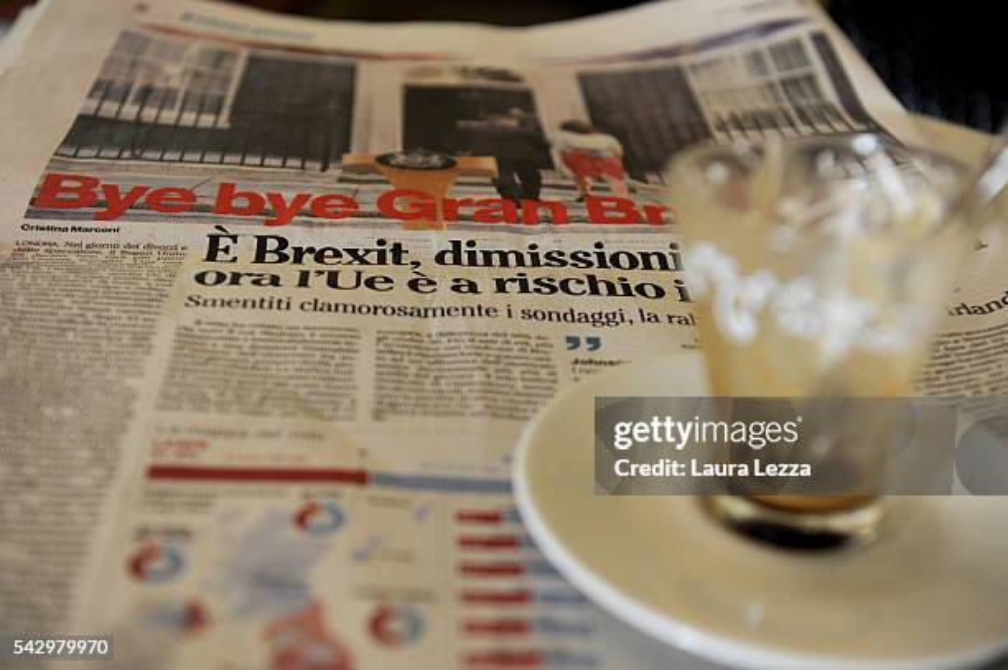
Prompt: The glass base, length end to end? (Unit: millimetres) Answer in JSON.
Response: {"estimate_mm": 37}

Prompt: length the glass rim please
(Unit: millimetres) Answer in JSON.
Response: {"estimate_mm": 64}

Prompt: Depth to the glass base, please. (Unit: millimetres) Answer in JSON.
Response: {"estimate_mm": 359}

